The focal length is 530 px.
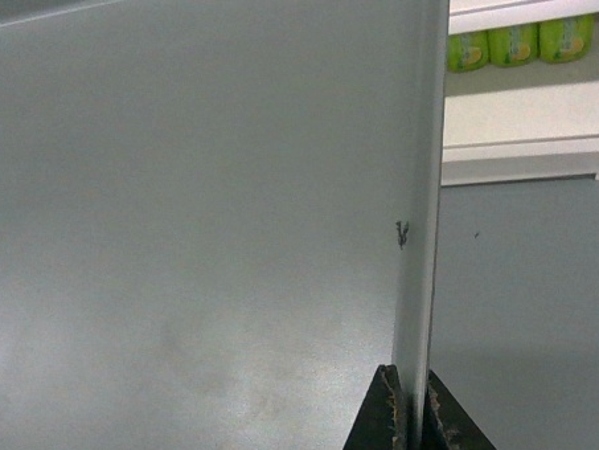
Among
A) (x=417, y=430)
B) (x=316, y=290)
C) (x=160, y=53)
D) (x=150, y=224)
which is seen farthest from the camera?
(x=160, y=53)

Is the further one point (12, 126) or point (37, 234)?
point (12, 126)

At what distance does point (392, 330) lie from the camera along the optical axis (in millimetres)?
108

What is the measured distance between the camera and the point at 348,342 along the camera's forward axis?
0.109 metres

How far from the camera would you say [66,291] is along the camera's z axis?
0.468ft

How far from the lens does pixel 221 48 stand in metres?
0.167

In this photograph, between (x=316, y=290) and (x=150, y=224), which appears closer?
(x=316, y=290)

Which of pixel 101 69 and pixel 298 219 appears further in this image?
pixel 101 69

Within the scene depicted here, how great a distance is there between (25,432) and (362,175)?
10.4cm

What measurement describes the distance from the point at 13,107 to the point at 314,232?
0.130 metres

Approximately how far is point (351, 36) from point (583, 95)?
35.47 inches

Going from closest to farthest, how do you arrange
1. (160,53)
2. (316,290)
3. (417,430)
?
(417,430) → (316,290) → (160,53)

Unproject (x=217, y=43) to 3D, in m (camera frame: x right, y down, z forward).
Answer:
(-0.025, -0.055, 0.169)

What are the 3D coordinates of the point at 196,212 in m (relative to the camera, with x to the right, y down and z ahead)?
(-0.026, -0.003, 0.140)

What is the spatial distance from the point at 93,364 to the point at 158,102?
7.9cm

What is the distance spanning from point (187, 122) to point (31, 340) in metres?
0.072

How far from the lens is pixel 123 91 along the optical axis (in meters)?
0.175

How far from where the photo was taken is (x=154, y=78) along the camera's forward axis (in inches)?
6.79

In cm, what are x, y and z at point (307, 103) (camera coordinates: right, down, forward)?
(0.2, -3.2, 14.4)

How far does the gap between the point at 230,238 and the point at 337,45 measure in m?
0.062

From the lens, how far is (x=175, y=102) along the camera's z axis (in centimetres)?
16.3

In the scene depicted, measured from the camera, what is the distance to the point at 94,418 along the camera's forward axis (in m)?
0.124

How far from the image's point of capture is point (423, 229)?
0.100m
